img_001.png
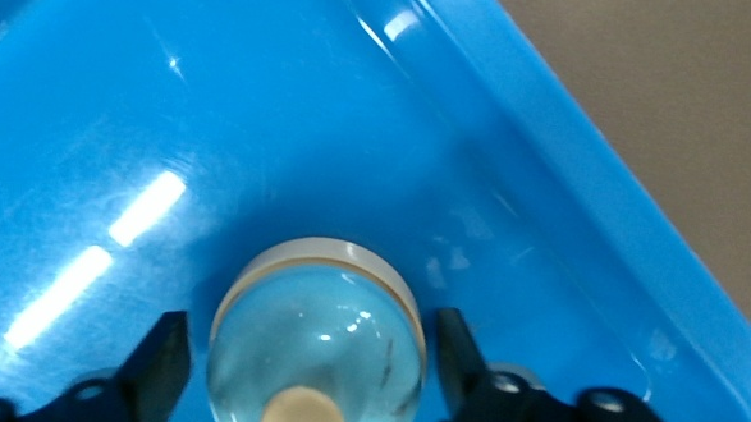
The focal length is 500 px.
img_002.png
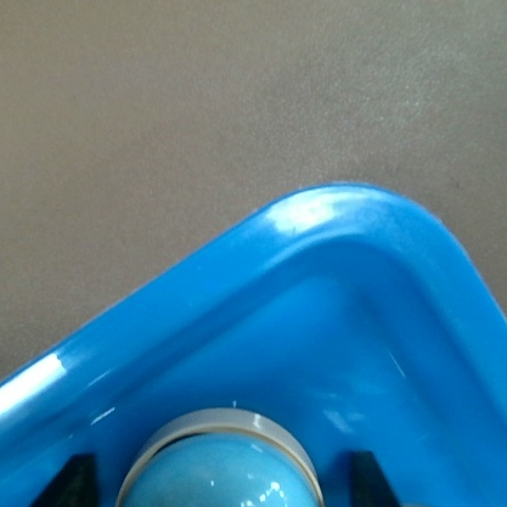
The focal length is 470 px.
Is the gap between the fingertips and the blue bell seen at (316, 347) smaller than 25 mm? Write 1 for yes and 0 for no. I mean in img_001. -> 0
